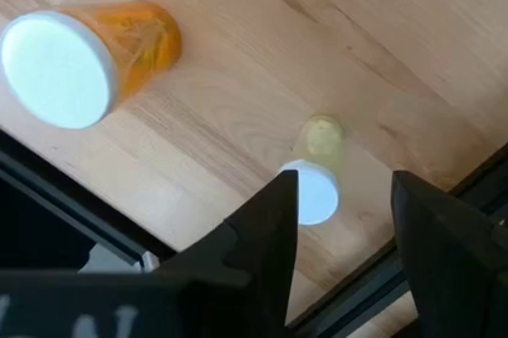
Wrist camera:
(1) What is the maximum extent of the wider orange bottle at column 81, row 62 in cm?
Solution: 7.5
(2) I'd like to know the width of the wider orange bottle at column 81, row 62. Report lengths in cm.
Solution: 4.3
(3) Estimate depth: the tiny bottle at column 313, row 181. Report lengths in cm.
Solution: 15.1
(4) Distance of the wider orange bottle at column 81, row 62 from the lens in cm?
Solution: 13.9
